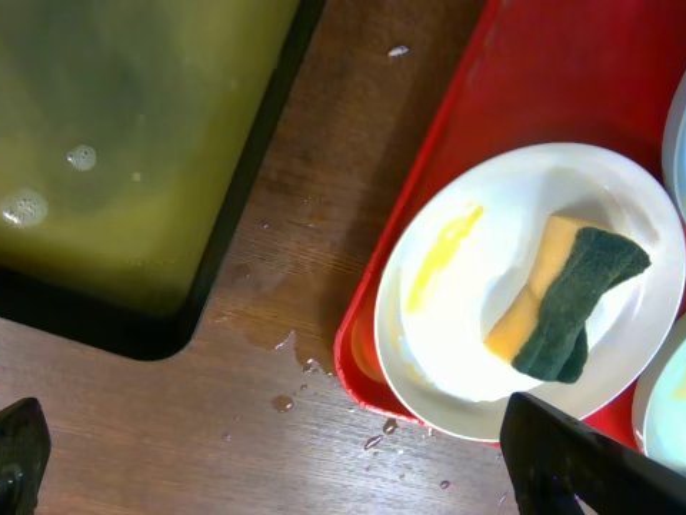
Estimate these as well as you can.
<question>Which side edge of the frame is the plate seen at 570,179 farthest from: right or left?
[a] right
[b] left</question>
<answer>b</answer>
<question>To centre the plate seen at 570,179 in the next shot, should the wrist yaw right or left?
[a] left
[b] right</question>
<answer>b</answer>
